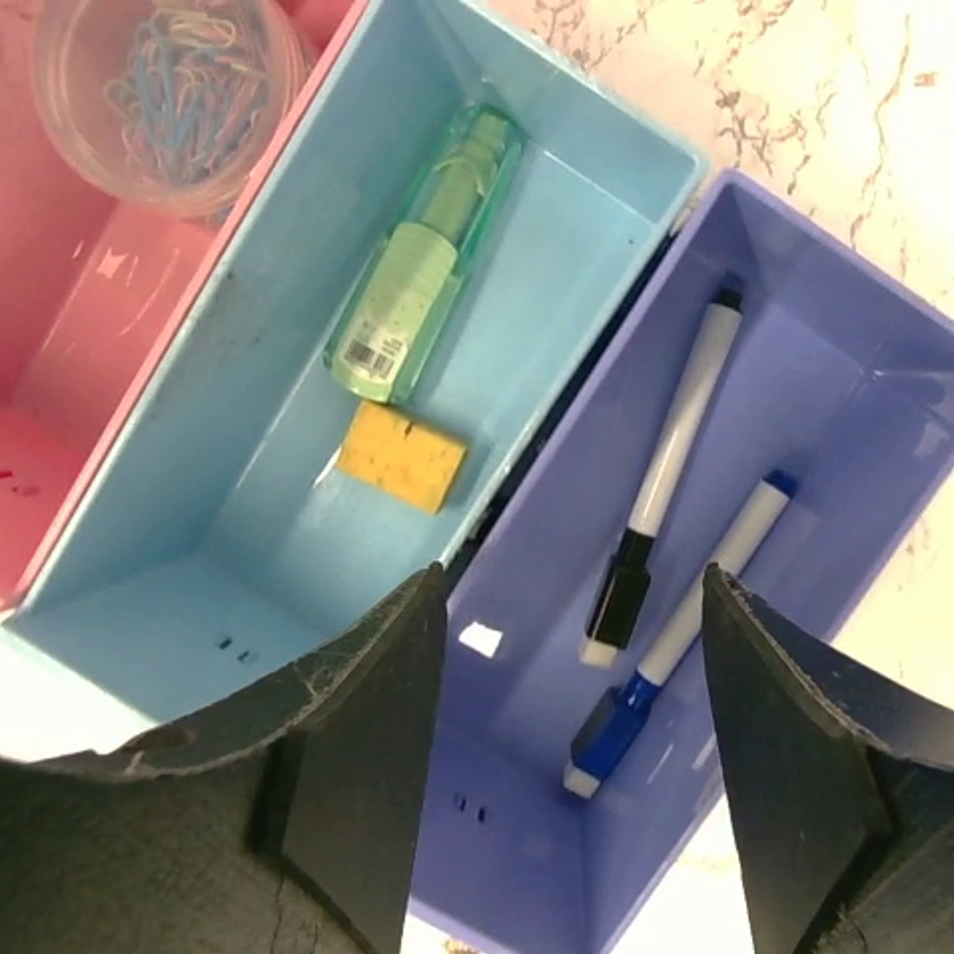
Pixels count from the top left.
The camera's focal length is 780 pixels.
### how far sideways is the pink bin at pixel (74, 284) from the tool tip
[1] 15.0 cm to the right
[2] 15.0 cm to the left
[2]

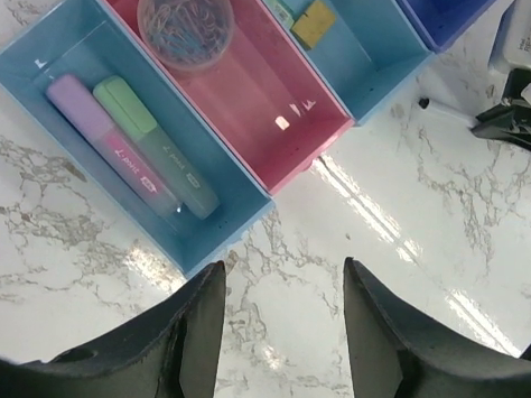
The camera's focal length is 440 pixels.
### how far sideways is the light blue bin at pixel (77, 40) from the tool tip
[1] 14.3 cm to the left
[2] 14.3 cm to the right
[1]

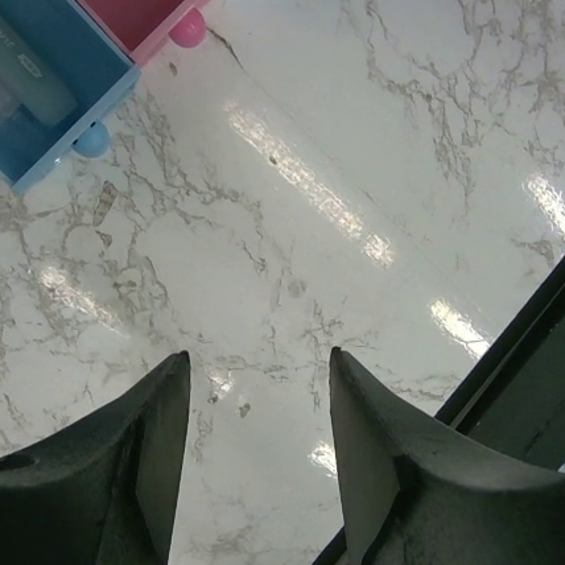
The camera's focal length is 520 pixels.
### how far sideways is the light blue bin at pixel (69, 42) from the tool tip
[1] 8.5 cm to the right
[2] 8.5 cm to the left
[2]

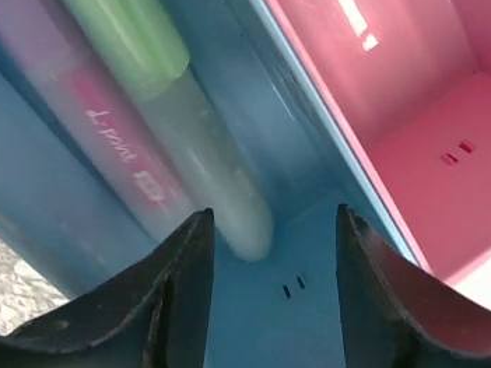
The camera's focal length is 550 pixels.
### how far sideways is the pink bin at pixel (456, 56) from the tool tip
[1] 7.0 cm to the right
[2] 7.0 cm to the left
[1]

